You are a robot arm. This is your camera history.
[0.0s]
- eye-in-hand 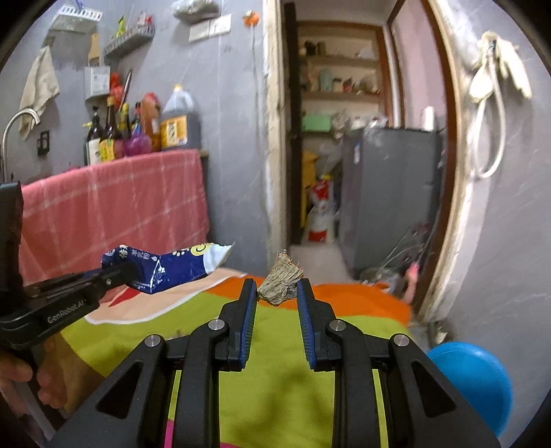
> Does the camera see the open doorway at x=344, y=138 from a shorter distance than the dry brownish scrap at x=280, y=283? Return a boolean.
False
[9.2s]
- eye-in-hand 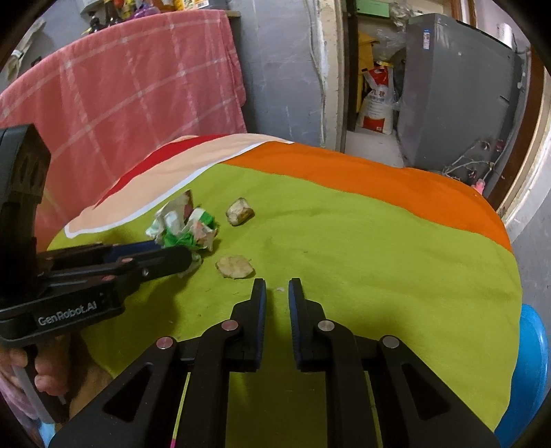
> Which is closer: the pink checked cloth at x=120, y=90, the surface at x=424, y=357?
surface at x=424, y=357
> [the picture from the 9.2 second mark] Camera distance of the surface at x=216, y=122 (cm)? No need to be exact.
42
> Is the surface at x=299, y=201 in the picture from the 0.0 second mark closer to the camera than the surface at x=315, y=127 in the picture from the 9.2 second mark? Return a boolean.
False
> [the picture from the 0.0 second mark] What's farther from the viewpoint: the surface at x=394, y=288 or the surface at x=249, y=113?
surface at x=394, y=288
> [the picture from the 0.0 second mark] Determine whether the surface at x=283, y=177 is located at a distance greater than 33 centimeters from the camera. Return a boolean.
True
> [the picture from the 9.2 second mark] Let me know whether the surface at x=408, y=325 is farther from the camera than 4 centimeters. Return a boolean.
True
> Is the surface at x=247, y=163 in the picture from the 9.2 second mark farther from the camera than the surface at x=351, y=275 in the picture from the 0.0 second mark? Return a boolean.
False
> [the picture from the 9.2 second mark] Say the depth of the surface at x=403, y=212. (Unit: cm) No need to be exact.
15
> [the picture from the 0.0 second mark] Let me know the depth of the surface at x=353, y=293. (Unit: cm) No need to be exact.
33
